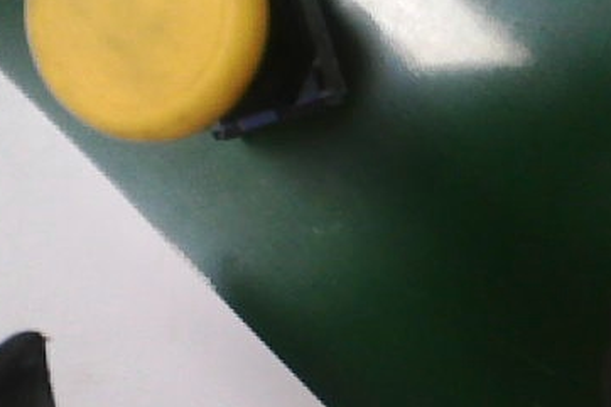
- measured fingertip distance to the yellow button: 6.3 cm
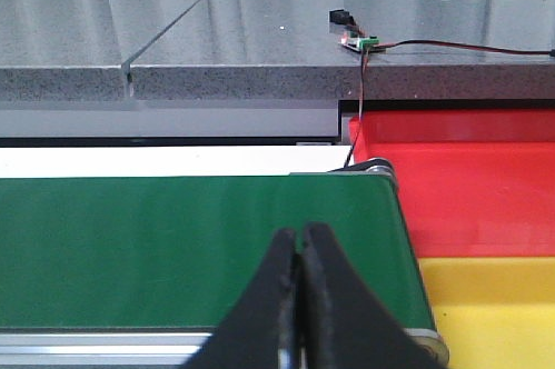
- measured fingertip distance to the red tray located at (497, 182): 44.6 cm
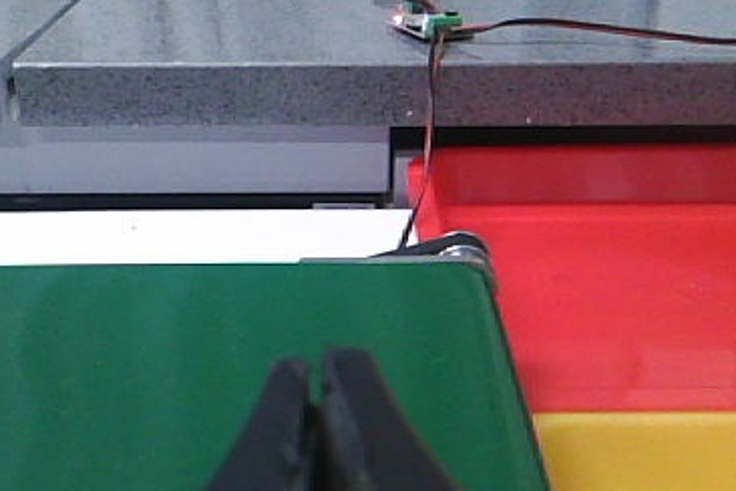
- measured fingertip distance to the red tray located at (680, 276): 44.7 cm
